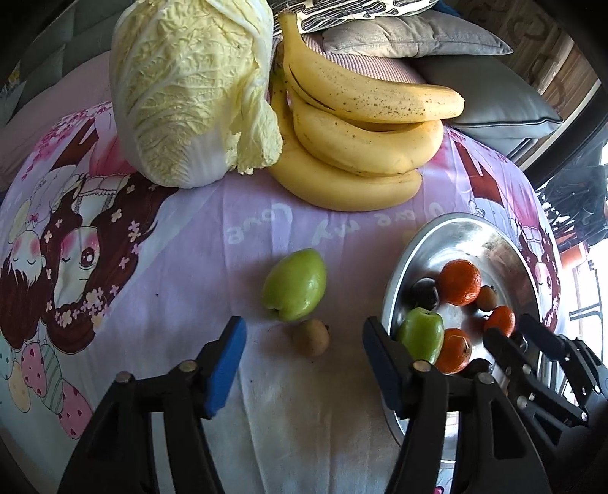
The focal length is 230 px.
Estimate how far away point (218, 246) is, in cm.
16.4
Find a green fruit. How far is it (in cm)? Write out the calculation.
Position in the image: (294, 285)
Endpoints: (272, 309), (322, 259)
Apparent size = sqrt((322 - 272)^2 + (309 - 259)^2) = 71 px
Real size: about 4.5 cm
Depth = focal length * real size / apparent size = 230 * 4.5 / 71 = 14.6 cm
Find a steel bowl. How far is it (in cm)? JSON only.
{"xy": [455, 235], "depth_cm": 18.0}
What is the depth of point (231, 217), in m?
0.171
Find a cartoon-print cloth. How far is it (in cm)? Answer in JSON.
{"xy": [123, 271], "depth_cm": 14.6}
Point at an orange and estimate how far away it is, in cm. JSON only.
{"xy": [459, 282], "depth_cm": 15.5}
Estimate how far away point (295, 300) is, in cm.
13.4
